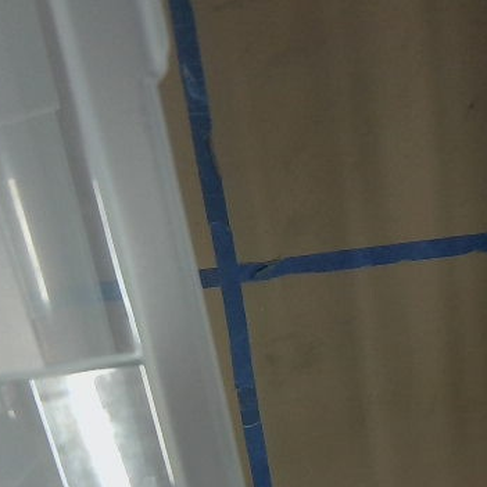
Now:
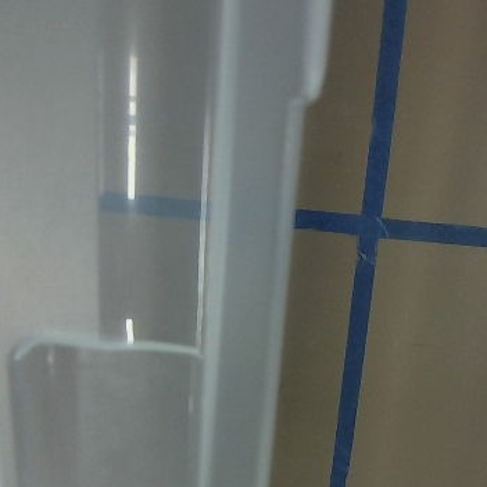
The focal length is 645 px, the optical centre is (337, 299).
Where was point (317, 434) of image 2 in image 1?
out of view
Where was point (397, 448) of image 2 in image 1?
out of view
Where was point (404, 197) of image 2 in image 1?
out of view
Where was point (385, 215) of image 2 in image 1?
out of view
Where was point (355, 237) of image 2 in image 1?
out of view
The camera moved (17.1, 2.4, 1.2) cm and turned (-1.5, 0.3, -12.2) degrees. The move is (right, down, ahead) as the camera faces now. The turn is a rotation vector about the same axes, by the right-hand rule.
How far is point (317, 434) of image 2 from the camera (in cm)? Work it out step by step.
Same point in image 1: out of view, so can't triangulate
Depth by eye: about 35.8 cm
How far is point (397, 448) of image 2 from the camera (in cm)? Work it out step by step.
Same point in image 1: out of view, so can't triangulate
Depth by eye: about 36.2 cm
